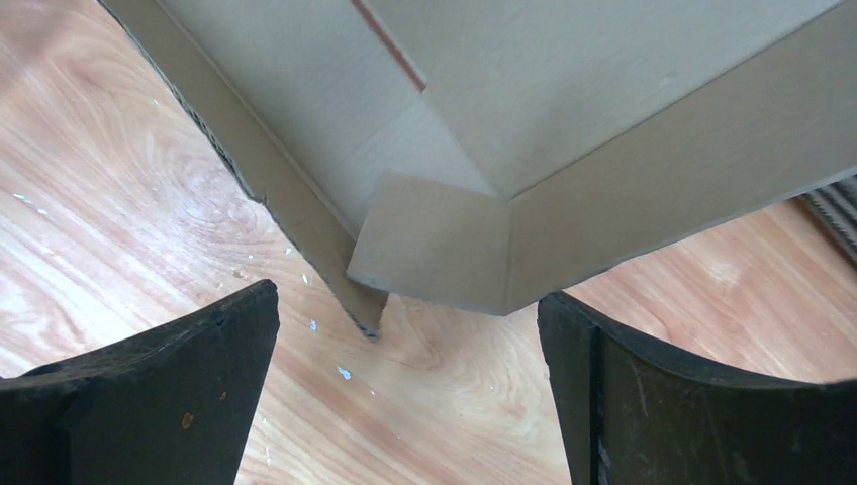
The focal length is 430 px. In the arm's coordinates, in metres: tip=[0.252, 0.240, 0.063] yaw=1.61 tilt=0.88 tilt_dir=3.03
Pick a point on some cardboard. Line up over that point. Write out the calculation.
Cardboard: pixel (480, 146)
Where the gripper would land: (402, 288)
Offset right in the picture ~ 0.035 m
Offset up in the picture ~ 0.058 m
Picture right, in the arm's axes = (cos(yaw), sin(yaw)) = (cos(1.61), sin(1.61)) = (-0.039, 0.999)
Picture up, in the arm's axes = (-sin(yaw), cos(yaw)) = (-0.999, -0.039)
Move = offset right * picture right + offset up * picture up = 0.035 * (-0.039, 0.999) + 0.058 * (-0.999, -0.039) = (-0.059, 0.033) m
Goal = tip + move = (0.252, 0.240) + (-0.059, 0.033) = (0.193, 0.273) m
Length of the move = sqrt((-0.059)**2 + 0.033**2) = 0.068 m
Already lined up (within 0.02 m)? 0.068 >= 0.02, so no
